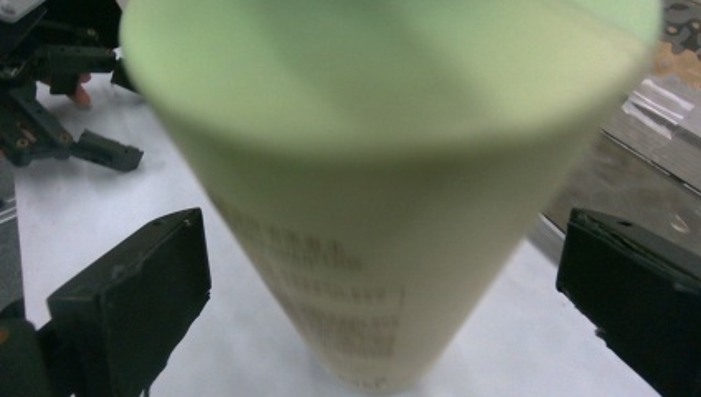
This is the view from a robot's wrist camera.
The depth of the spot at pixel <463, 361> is 18.7 cm.
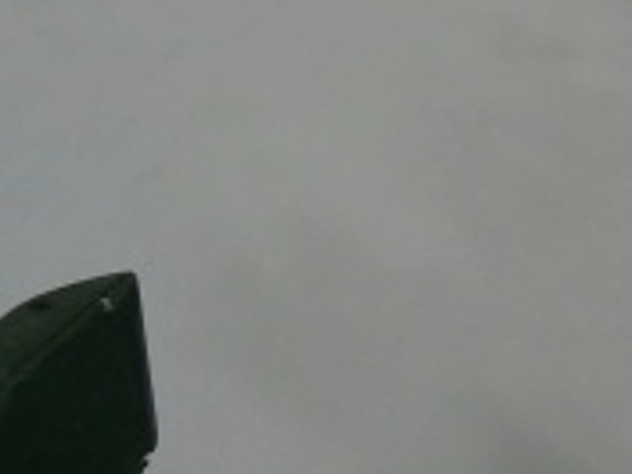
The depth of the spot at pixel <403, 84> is 20.3 cm.
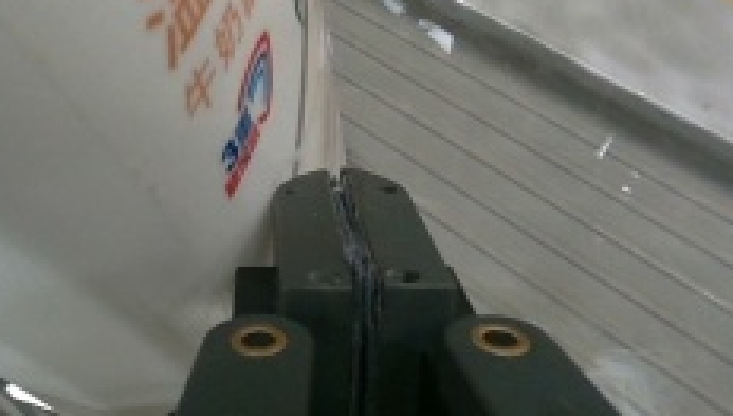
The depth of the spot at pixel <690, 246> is 17.0 cm.
